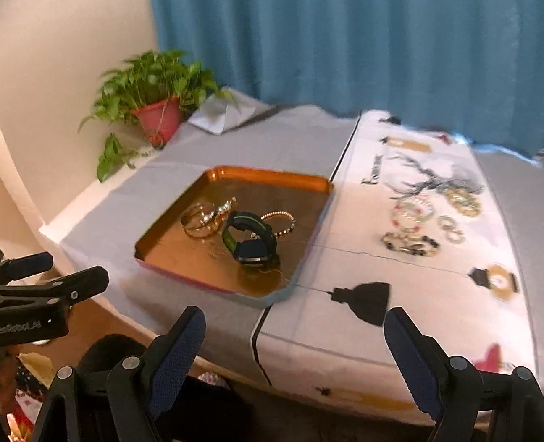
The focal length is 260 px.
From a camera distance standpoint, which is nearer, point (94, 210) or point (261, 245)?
point (261, 245)

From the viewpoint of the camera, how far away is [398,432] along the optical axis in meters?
0.452

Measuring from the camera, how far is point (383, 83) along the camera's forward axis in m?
0.606

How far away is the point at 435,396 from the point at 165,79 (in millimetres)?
783

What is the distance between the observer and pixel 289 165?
0.501 meters

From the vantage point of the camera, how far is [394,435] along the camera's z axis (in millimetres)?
450

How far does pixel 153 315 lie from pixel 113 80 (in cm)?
61.0

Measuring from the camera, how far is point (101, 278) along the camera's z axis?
14.6cm

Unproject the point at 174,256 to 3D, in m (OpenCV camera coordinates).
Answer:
(-0.138, 0.049, 0.348)

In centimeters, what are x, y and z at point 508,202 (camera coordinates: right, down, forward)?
(43.9, -4.4, 33.2)

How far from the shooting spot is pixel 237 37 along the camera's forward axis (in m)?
0.622

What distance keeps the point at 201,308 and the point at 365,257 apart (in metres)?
0.202

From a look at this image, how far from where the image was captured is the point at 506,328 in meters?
0.178

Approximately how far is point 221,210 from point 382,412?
37.8 cm

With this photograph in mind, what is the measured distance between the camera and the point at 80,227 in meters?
0.461

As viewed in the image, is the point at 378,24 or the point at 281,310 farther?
the point at 378,24

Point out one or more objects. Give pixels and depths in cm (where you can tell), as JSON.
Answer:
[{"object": "pearl pin", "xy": [204, 218], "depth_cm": 39.0}, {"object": "red pot", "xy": [158, 118], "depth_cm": 62.6}, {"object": "green-and-black watch", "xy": [250, 239]}, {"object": "blue curtain", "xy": [356, 29], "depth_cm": 51.4}, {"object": "beaded bracelet", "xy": [282, 222]}, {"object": "copper tray", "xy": [267, 174], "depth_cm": 46.2}]
